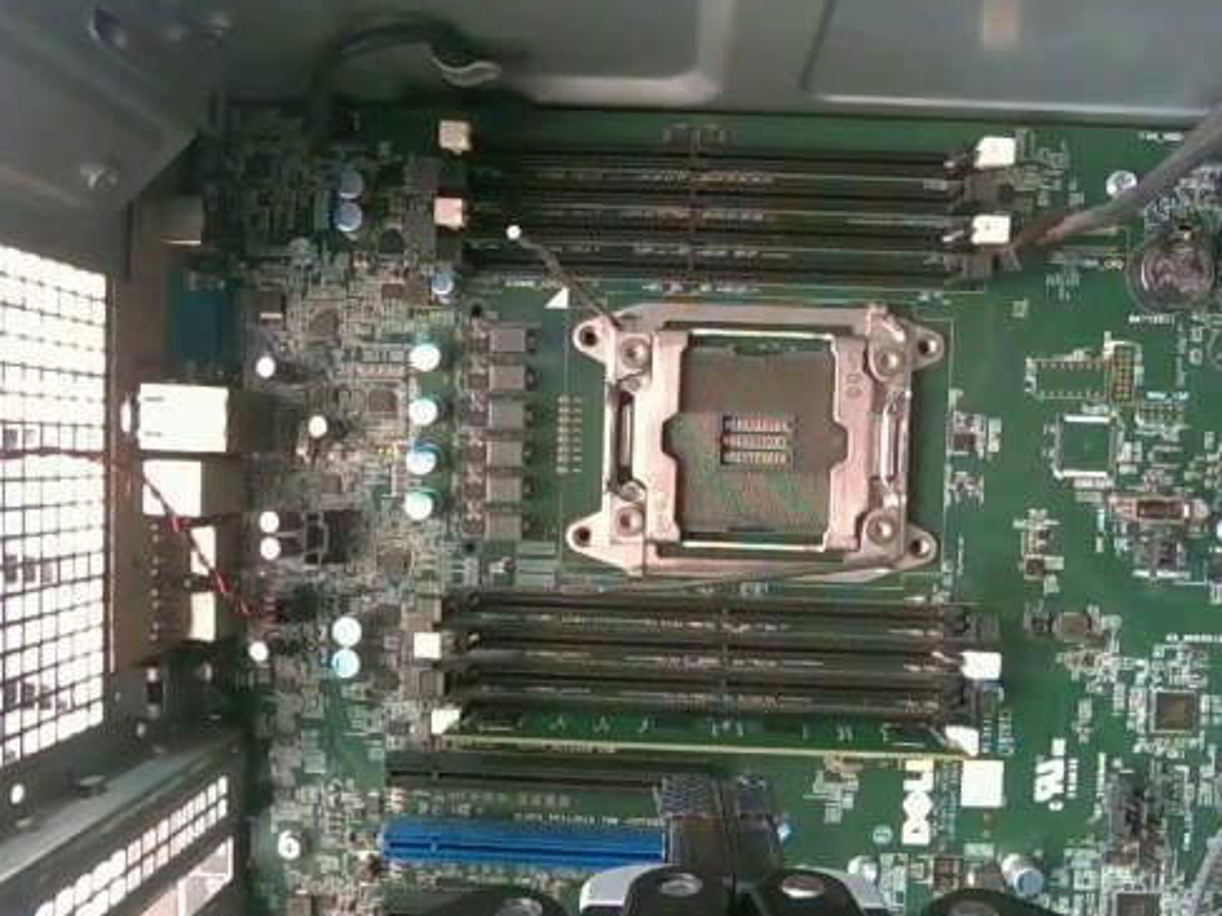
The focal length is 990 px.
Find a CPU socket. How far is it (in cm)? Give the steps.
Position in the image: (754, 460)
Edge pixels: (604, 439), (908, 443)
Apparent size = √((908 − 604)² + (443 − 439)²) = 304 px
Actual size ≈ 8.4 cm
Distance from the camera = focal length × actual size / apparent size = 990 × 8.4 / 304 = 27.4 cm
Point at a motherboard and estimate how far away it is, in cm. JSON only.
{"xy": [698, 445], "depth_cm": 27.8}
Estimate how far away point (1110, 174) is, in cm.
27.6
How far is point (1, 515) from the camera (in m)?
0.211
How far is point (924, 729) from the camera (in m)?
0.277
